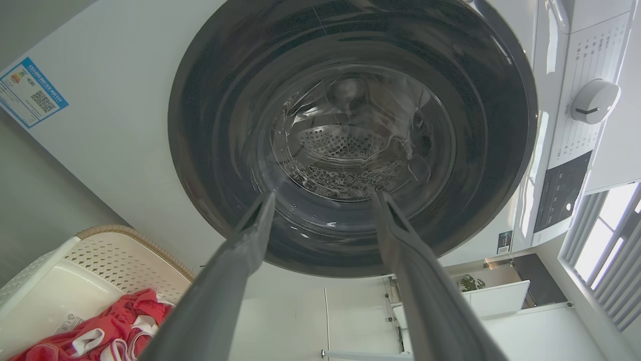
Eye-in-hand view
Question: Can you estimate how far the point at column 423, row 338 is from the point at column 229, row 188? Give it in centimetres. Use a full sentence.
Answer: The distance of the point at column 229, row 188 from the point at column 423, row 338 is about 37.7 cm.

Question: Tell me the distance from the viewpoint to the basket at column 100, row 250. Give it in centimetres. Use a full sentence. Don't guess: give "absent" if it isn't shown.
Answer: The range from the camera to the basket at column 100, row 250 is 37.6 cm.

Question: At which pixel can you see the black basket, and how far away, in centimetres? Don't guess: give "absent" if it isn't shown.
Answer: absent

